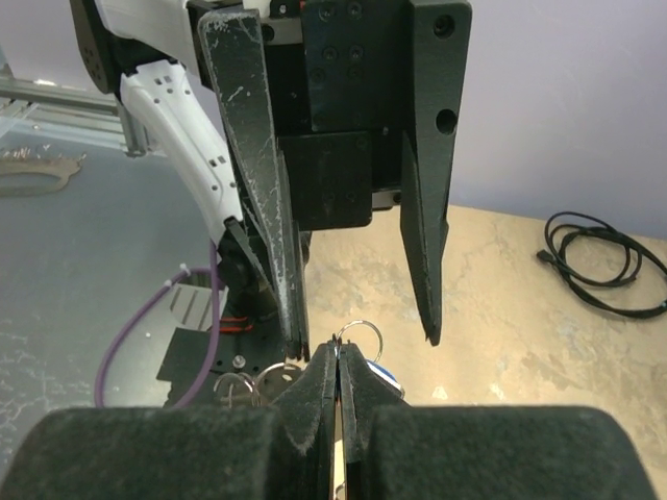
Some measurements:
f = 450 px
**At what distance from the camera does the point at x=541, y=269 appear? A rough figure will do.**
66 centimetres.

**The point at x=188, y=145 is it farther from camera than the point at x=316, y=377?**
Yes.

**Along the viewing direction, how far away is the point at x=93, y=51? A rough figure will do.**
45 centimetres.

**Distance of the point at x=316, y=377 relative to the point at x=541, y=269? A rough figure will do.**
63 centimetres.

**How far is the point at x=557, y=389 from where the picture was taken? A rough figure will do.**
53 centimetres.

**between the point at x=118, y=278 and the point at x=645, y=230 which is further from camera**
The point at x=645, y=230.

